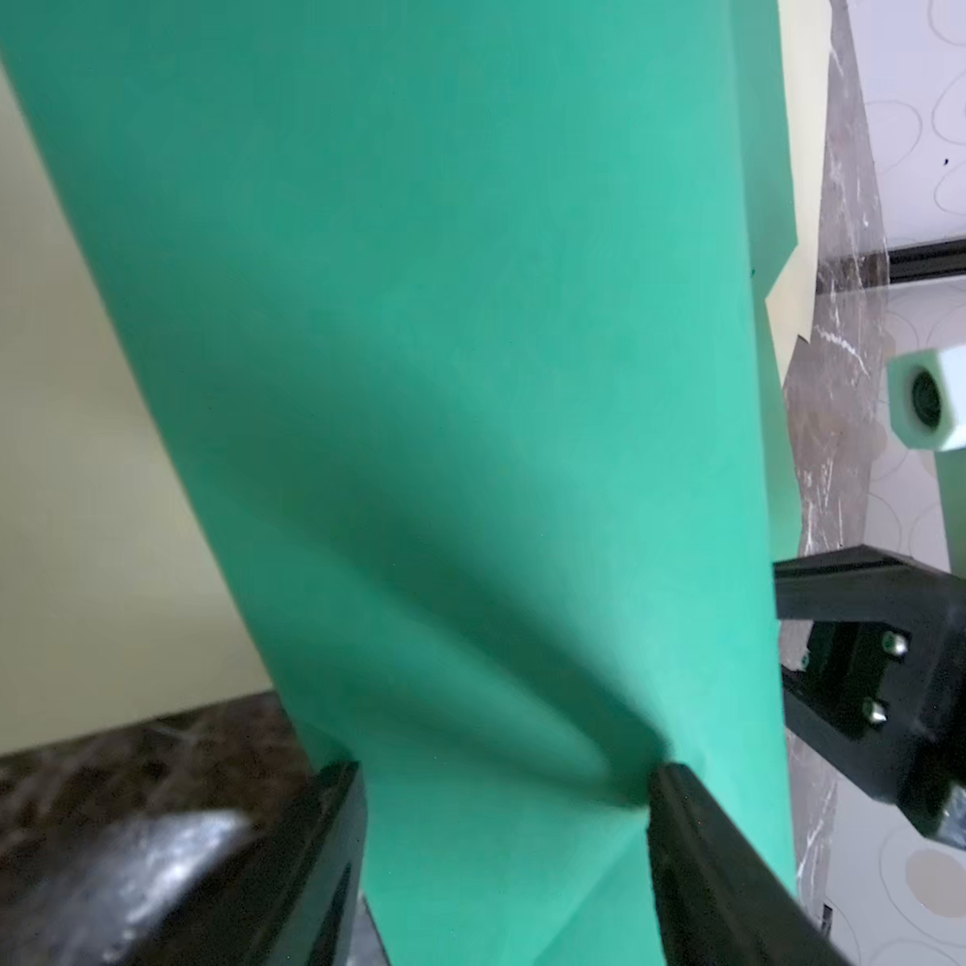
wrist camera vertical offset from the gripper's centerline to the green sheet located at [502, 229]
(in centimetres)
Up: 8.3cm.

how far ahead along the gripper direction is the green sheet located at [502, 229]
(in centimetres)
2.4cm.

